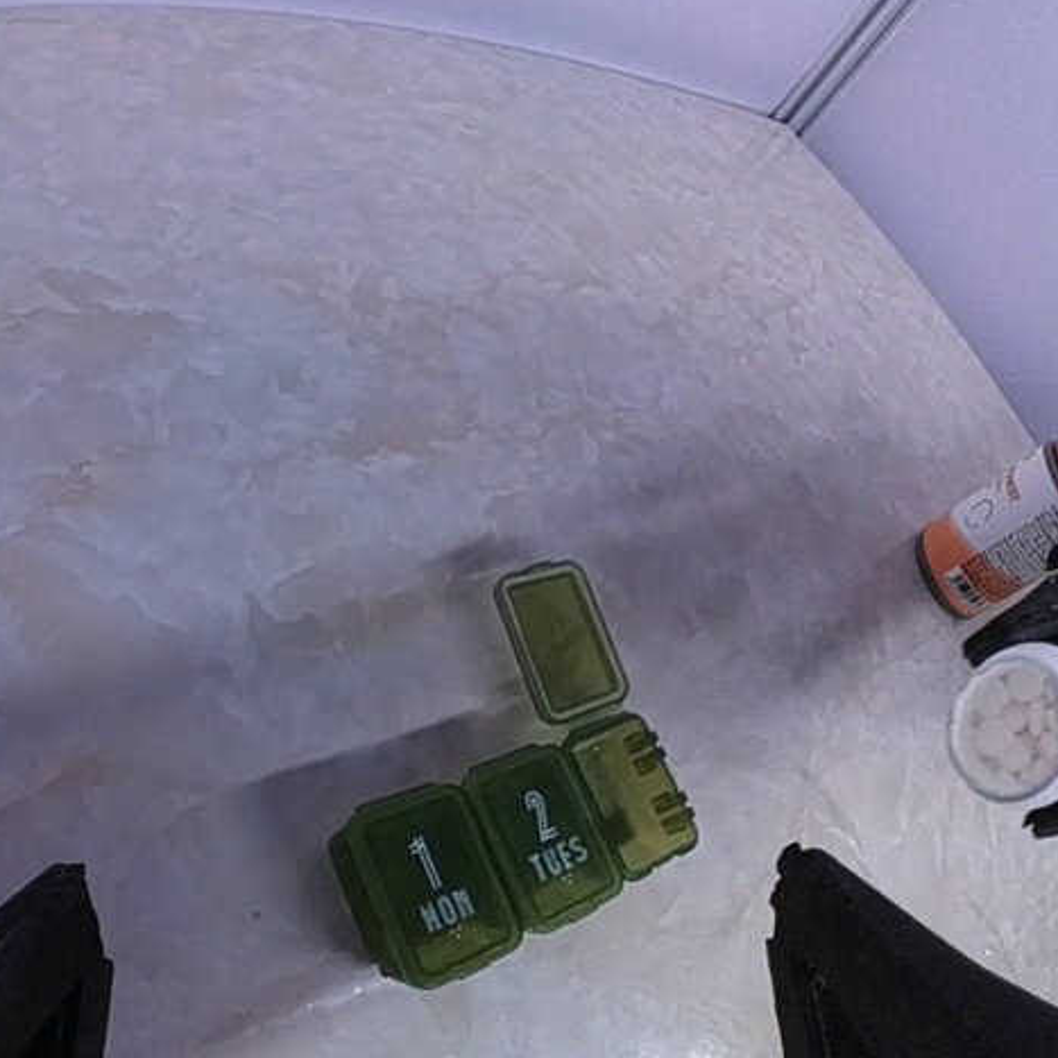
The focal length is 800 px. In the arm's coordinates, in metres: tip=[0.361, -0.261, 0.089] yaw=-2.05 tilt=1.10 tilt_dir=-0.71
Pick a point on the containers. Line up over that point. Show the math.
Containers: pixel (517, 843)
Going straight down, the gripper lands at: (286, 945)
Gap right in the image ~ 0.045 m
Gap up in the image ~ 0.022 m
Image right, in the arm's axes = (cos(yaw), sin(yaw)) = (cos(-2.05), sin(-2.05)) = (-0.461, -0.887)
Image up, in the arm's axes = (-sin(yaw), cos(yaw)) = (0.887, -0.461)
Move = gap right * image right + gap up * image up = 0.045 * (-0.461, -0.887) + 0.022 * (0.887, -0.461) = (-0.001, -0.050) m
Target = tip + move = (0.361, -0.261) + (-0.001, -0.050) = (0.360, -0.311) m
Distance to move = sqrt((-0.001)**2 + (-0.050)**2) = 0.050 m
Already lined up (within 0.02 m)? 0.050 >= 0.02, so no
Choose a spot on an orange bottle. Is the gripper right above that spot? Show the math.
Orange bottle: pixel (1011, 533)
Going straight down, the gripper lands at: (286, 945)
Gap right in the image ~ 0.296 m
Gap up in the image ~ 0.142 m
Image right, in the arm's axes = (cos(yaw), sin(yaw)) = (cos(-2.05), sin(-2.05)) = (-0.461, -0.887)
Image up, in the arm's axes = (-sin(yaw), cos(yaw)) = (0.887, -0.461)
Move = gap right * image right + gap up * image up = 0.296 * (-0.461, -0.887) + 0.142 * (0.887, -0.461) = (-0.011, -0.328) m
Target = tip + move = (0.361, -0.261) + (-0.011, -0.328) = (0.350, -0.589) m
Distance to move = sqrt((-0.011)**2 + (-0.328)**2) = 0.328 m
Lined up (within 0.02 m)? 0.328 >= 0.02, so no
